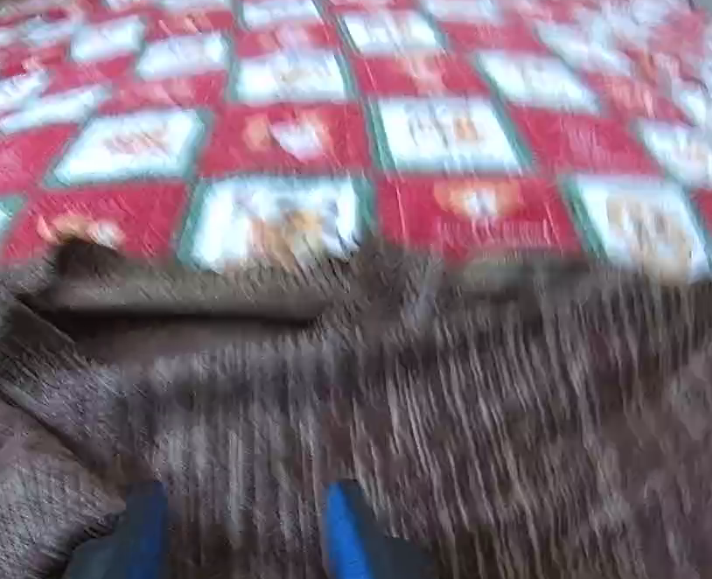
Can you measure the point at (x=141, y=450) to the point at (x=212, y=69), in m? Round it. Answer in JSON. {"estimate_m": 0.33}
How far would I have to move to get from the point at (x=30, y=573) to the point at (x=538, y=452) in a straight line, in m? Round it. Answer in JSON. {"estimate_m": 0.15}
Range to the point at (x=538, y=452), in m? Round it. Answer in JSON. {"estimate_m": 0.15}
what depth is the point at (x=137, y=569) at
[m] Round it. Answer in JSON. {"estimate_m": 0.08}
